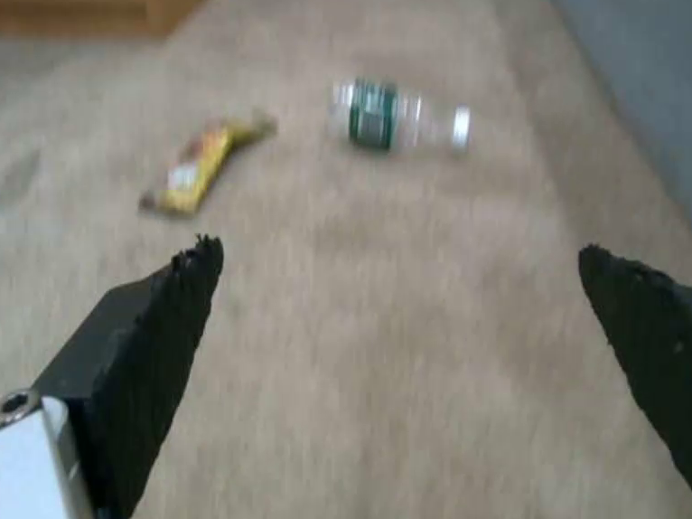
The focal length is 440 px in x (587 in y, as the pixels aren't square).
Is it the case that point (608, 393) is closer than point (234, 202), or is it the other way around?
point (608, 393)

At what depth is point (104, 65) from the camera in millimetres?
808

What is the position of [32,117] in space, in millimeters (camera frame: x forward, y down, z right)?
(683, -161, -472)

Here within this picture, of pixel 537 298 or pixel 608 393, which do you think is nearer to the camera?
pixel 608 393

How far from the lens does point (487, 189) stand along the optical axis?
1.682ft

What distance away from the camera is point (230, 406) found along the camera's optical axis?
34.3 cm

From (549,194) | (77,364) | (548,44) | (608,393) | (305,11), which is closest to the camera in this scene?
(77,364)

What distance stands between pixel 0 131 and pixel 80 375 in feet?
2.463

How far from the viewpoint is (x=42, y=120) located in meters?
0.673

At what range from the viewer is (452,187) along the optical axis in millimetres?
515

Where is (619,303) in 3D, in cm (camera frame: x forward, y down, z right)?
(10.3, 0.8, 6.6)

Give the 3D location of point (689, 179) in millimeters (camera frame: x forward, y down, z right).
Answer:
(427, -61, 349)

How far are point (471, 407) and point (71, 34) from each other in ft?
3.203

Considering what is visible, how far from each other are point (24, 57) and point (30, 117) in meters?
0.242

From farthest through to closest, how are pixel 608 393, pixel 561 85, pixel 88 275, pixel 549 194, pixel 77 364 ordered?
pixel 561 85
pixel 549 194
pixel 88 275
pixel 608 393
pixel 77 364

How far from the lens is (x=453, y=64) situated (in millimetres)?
754

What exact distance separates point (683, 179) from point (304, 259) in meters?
0.397

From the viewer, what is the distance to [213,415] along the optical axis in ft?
1.110

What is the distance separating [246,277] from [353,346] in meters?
0.127

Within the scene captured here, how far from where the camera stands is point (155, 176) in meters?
0.560

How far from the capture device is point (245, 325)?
39.5 cm

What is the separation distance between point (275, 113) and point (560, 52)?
0.518m

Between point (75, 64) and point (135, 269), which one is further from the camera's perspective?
point (75, 64)
